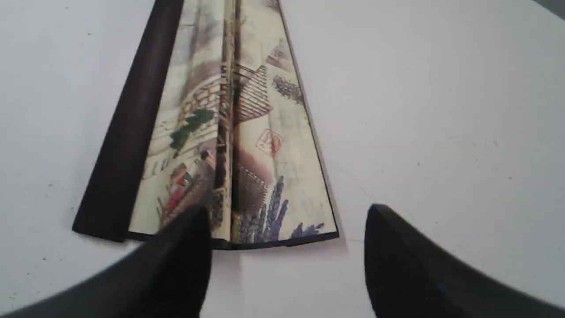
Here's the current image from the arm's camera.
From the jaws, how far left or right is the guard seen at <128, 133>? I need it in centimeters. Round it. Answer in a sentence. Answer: Laterally, the guard seen at <128, 133> lies away from the gripper tips by 9cm to the left.
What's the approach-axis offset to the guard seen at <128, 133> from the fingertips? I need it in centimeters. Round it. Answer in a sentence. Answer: Projected onto the approach axis, the distance from the fingertips to the guard seen at <128, 133> comes to 13cm.
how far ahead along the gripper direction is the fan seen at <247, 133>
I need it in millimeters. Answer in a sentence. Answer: The approach-axis offset between the TCP and the fan seen at <247, 133> is 137mm.
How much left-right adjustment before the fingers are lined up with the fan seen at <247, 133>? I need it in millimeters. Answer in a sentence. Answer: The side-to-side move that centers the gripper on the fan seen at <247, 133> is 22mm to the left.
